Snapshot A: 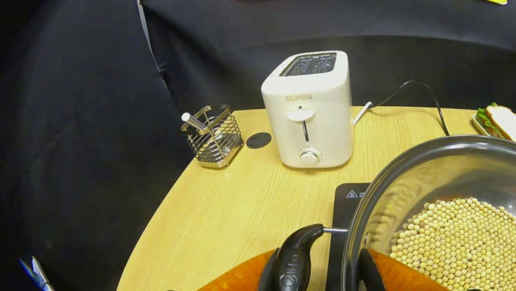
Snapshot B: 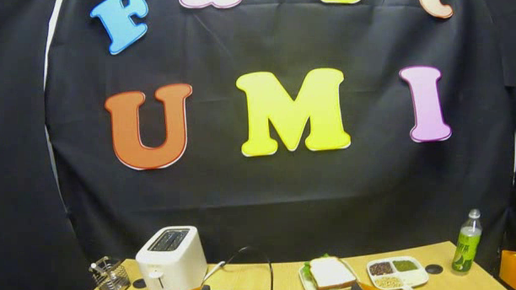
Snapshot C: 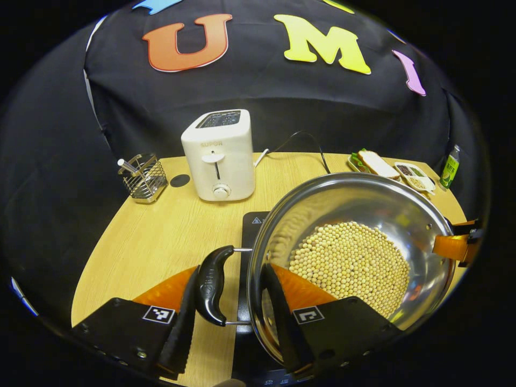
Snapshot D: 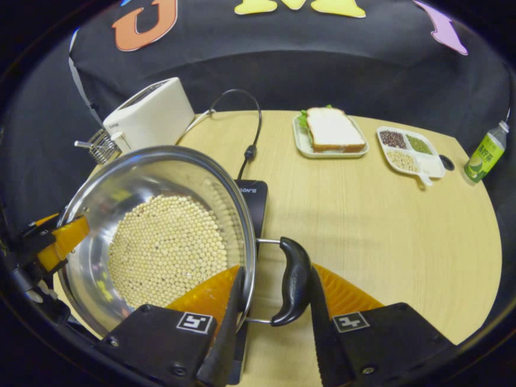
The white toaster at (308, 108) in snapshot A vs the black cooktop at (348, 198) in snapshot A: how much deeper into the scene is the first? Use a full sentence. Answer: The extra depth of the white toaster at (308, 108) in snapshot A over the black cooktop at (348, 198) in snapshot A is 4.5 cm.
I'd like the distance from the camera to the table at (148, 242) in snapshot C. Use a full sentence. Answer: The estimated depth of the table at (148, 242) in snapshot C from the camera is 24.3 cm.
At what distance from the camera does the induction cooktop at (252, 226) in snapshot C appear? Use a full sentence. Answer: The induction cooktop at (252, 226) in snapshot C sits 23.0 cm from the camera.
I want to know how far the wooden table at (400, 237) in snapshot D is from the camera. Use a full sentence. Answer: The image puts the wooden table at (400, 237) in snapshot D at a depth of 22.9 cm.
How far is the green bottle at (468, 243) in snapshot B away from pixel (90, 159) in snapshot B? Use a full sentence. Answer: The actual distance between the green bottle at (468, 243) in snapshot B and pixel (90, 159) in snapshot B is close to 114.1 cm.
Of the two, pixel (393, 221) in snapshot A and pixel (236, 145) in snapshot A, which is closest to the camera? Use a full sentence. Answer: From the camera's viewpoint, the closer of pixel (393, 221) in snapshot A and pixel (236, 145) in snapshot A is pixel (393, 221) in snapshot A.
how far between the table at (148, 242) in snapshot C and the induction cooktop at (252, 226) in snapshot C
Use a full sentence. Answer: The Euclidean distance from the table at (148, 242) in snapshot C to the induction cooktop at (252, 226) in snapshot C measures 18.5 cm.
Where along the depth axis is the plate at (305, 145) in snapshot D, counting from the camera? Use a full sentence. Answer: Relative to the camera, the plate at (305, 145) in snapshot D sits at a depth of 36.2 cm.
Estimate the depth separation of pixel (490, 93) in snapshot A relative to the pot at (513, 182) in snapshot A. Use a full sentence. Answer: How much farther pixel (490, 93) in snapshot A is than the pot at (513, 182) in snapshot A from the camera: 23.1 cm.
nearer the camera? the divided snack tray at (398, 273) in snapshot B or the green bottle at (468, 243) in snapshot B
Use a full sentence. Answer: Weighing the divided snack tray at (398, 273) in snapshot B against the green bottle at (468, 243) in snapshot B for camera distance, the nearer is the green bottle.
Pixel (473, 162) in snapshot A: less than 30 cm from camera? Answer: yes
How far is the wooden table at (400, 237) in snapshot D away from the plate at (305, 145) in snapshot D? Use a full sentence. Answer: The wooden table at (400, 237) in snapshot D and the plate at (305, 145) in snapshot D sit about 26.1 cm from each other.
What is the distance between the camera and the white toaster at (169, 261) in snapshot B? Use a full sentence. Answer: The white toaster at (169, 261) in snapshot B appears at a camera distance of 51.3 cm.
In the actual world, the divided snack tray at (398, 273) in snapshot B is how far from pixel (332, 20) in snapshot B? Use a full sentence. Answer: The distance separating the divided snack tray at (398, 273) in snapshot B and pixel (332, 20) in snapshot B is roughly 87.2 cm.
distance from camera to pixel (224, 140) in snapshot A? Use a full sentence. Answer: Along the camera's viewing axis, pixel (224, 140) in snapshot A is 39.1 cm out.
